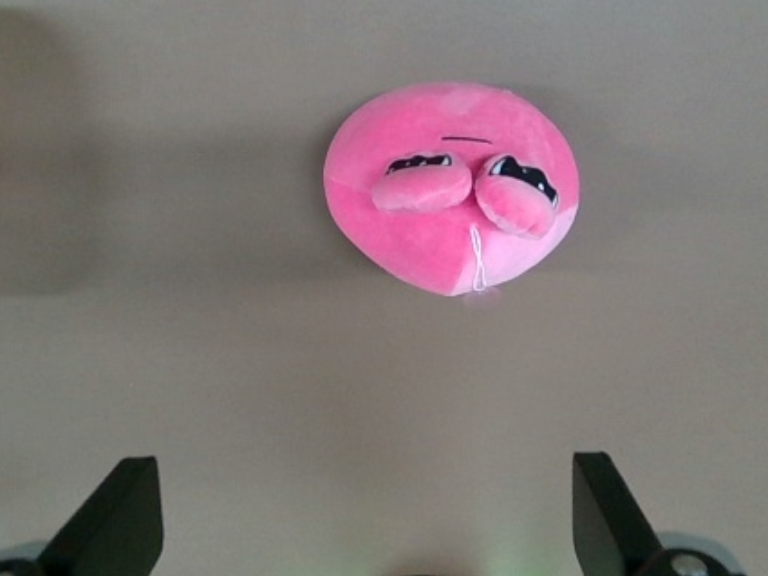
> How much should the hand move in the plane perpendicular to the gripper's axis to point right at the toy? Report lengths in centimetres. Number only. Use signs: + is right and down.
[+3.6, -5.1]
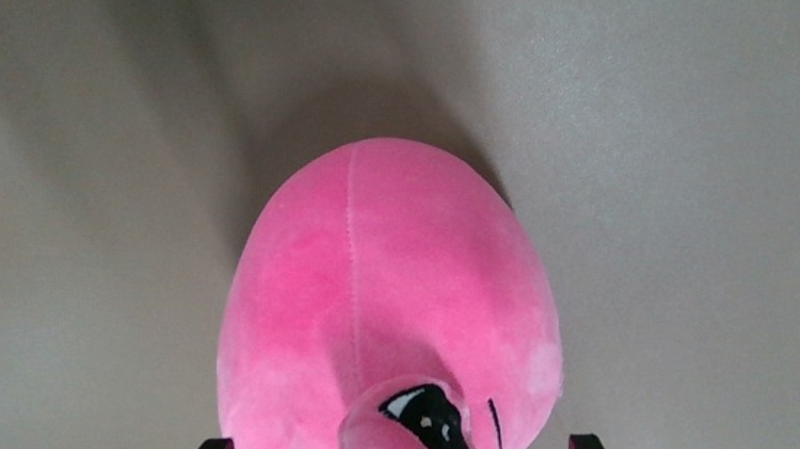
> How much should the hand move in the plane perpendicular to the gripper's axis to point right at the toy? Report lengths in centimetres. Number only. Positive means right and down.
[-0.5, -1.9]
